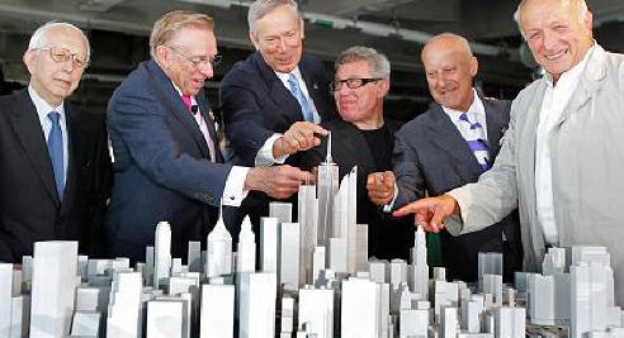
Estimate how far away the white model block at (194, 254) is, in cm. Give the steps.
Edges: (194, 241), (194, 271)
Actual span ≈ 6.5 cm
Apparent span = 271 - 241 = 30 px
Focal length ≈ 770 px
Distance from the camera = focal length · actual span / apparent span = 770 · 6.5 / 30 = 166.8 cm
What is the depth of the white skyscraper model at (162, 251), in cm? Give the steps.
Edges: (159, 221), (158, 288)
Actual span ≈ 12.8 cm
Apparent span = √((159 - 158)² + (288 - 221)²) = 67 px
Distance from the camera = focal length · actual span / apparent span = 770 · 12.8 / 67 = 147.1 cm
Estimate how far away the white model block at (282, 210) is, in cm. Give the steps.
Edges: (269, 212), (292, 212)
Actual span ≈ 4.7 cm
Apparent span = 292 - 269 = 23 px
Distance from the camera = focal length · actual span / apparent span = 770 · 4.7 / 23 = 157.3 cm
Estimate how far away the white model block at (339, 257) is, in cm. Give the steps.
Edges: (338, 237), (338, 272)
Actual span ≈ 7.0 cm
Apparent span = 272 - 237 = 35 px
Distance from the camera = focal length · actual span / apparent span = 770 · 7.0 / 35 = 154.0 cm
